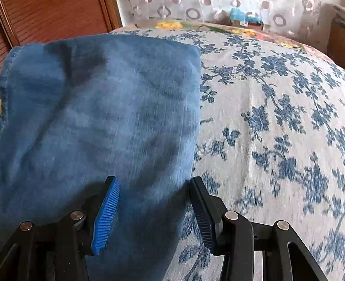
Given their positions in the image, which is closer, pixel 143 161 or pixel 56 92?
pixel 143 161

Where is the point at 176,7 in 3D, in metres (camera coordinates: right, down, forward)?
(0.080, -1.411, 1.595)

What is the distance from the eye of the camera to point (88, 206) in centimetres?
8.2

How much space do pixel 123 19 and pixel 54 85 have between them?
222.1 centimetres

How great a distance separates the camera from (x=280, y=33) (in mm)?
1446

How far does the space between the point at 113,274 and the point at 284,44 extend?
57.39 inches

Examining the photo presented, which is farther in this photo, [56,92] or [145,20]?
[145,20]

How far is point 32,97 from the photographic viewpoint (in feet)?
0.552

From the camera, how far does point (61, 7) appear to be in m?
0.594

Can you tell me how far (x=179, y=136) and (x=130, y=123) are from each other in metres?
0.043

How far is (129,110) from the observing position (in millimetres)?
159

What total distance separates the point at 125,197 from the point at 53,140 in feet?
0.299

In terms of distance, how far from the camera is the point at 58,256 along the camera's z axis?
0.049m

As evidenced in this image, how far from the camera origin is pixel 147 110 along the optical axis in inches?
6.33

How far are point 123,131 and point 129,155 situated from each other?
0.076ft

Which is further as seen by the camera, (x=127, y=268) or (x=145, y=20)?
(x=145, y=20)

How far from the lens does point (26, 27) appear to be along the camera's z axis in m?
0.460

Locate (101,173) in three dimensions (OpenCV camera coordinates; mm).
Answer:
(-53, 26, 131)

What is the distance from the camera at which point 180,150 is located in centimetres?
13.8

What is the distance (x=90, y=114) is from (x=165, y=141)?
0.074 metres

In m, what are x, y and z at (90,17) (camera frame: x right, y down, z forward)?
(-0.453, -0.710, 0.805)

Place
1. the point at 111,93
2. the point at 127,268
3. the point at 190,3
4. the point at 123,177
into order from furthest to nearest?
the point at 190,3 → the point at 111,93 → the point at 123,177 → the point at 127,268

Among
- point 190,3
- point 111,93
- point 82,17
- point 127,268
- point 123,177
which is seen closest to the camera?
point 127,268
